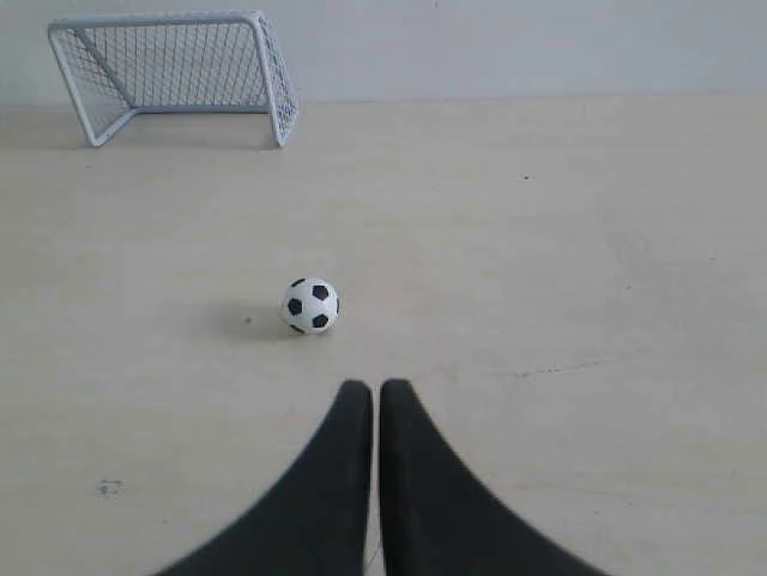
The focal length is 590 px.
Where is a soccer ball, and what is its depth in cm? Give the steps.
Pixel: (312, 305)
Opposite edges: (281, 306), (340, 306)
Size in the image = 340 - 281 = 59 px
Physical size ≈ 3.7 cm
Distance = focal length * physical size / size in the image = 590 * 3.7 / 59 = 37.0 cm
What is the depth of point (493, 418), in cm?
31.9
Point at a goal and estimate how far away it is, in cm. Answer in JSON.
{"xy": [175, 76], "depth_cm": 65.0}
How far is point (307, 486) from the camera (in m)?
0.078
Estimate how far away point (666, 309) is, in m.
0.378
